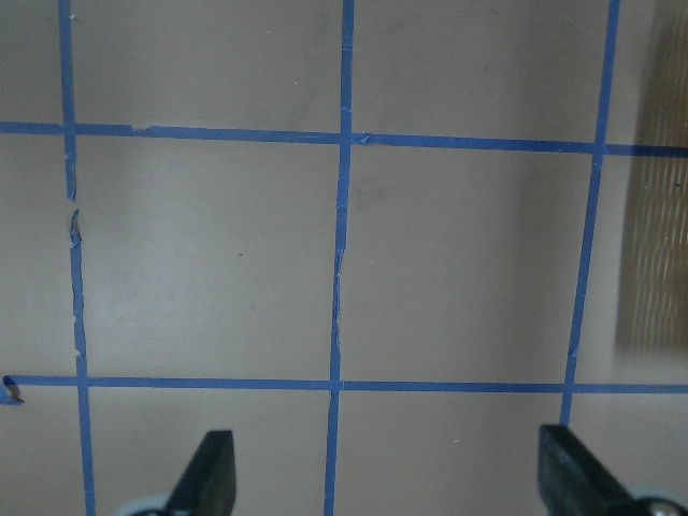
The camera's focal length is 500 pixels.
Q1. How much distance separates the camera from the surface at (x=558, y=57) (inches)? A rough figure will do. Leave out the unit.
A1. 18

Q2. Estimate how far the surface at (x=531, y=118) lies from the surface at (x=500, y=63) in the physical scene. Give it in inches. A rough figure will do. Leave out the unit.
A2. 2

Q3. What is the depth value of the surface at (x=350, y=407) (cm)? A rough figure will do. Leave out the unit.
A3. 50

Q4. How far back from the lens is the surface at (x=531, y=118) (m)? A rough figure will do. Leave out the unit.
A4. 0.45

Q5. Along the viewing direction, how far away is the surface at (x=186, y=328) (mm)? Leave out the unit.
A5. 475

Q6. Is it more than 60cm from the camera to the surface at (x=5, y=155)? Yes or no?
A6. no

